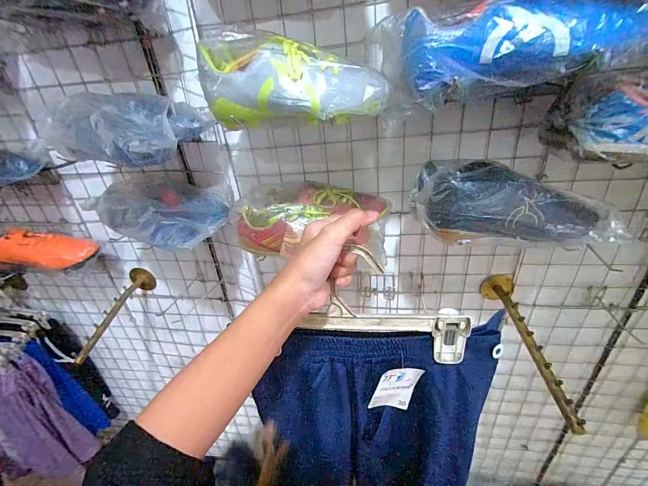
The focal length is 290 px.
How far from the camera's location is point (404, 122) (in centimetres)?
52.2

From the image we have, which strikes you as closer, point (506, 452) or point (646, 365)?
point (646, 365)

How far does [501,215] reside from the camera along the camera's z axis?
1.323 ft

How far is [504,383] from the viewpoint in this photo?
2.677 ft

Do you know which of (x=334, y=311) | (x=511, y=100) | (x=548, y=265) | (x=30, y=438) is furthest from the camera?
(x=30, y=438)

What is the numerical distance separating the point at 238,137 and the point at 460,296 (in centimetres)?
61.2

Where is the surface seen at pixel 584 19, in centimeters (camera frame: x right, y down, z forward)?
(26.6, -22.8, 29.8)

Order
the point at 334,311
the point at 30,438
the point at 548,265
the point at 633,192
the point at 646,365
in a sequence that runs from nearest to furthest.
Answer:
the point at 334,311
the point at 633,192
the point at 548,265
the point at 646,365
the point at 30,438

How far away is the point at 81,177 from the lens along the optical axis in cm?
67.8

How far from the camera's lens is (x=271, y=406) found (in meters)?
0.365

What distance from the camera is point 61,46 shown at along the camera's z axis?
1.753 ft

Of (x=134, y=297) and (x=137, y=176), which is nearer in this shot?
(x=137, y=176)

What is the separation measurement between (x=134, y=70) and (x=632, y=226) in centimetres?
98.5

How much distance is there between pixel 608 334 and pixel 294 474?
783 mm

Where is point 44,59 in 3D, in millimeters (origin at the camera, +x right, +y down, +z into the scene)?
(-531, -350, 555)

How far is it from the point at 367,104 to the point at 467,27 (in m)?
0.142

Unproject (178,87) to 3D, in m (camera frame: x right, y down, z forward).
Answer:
(-0.269, -0.288, 0.539)

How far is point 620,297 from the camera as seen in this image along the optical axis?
631mm

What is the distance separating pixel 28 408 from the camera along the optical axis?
0.840 meters

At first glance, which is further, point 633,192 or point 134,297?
point 134,297

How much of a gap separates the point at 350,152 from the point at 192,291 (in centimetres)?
57.1

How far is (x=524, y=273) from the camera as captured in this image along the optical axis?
25.10 inches

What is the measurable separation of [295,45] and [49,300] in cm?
113.3
